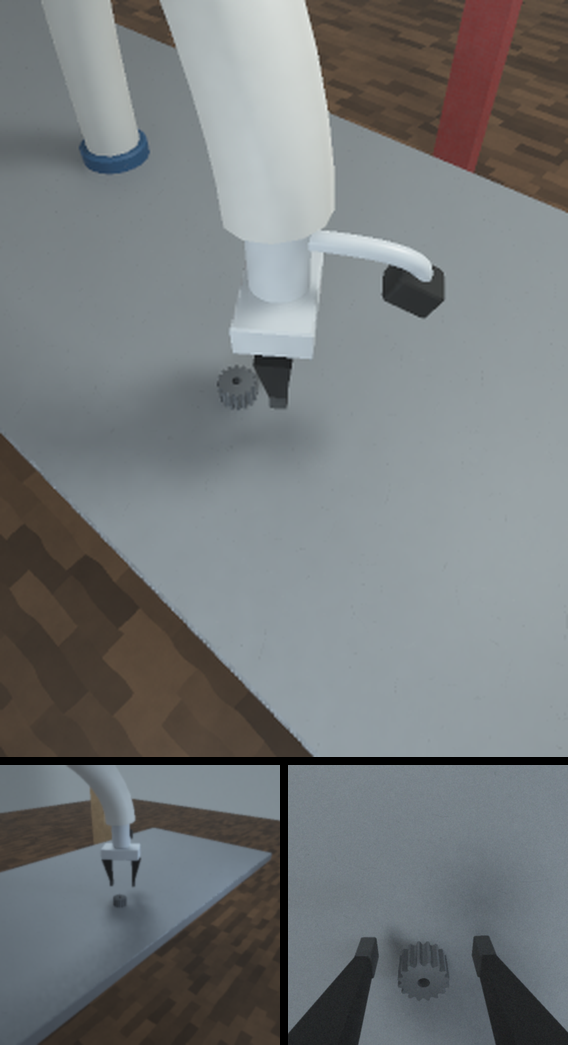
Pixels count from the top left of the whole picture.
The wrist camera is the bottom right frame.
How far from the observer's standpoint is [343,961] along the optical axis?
18.5 cm

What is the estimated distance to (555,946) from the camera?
0.603 feet

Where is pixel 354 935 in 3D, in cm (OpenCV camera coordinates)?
(-5.3, 2.2, 17.3)

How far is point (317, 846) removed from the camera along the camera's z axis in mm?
139

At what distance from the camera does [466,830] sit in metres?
0.138

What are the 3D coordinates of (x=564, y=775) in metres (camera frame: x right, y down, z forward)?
(0.072, -0.068, 0.126)

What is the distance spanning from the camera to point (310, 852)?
14.1cm

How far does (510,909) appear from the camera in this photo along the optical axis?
16.6 cm

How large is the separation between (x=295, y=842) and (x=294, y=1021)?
16.7 centimetres

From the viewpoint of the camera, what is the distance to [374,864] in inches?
5.77

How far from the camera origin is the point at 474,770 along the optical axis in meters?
0.123

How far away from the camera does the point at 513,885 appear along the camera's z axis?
0.516 ft

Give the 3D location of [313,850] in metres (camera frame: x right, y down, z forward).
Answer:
(-0.069, -0.033, 0.141)
